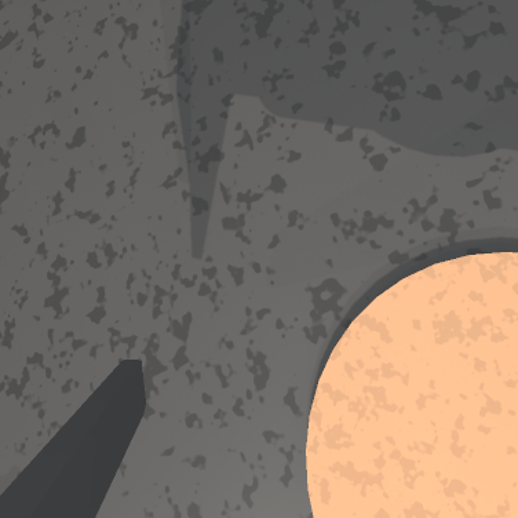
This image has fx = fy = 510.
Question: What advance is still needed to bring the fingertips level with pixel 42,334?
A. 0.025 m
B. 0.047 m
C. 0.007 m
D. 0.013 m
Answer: B.

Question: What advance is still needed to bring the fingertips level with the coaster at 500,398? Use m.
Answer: 0.008 m

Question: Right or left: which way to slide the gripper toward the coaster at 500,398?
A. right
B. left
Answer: A.

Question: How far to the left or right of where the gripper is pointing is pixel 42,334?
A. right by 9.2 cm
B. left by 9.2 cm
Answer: B.

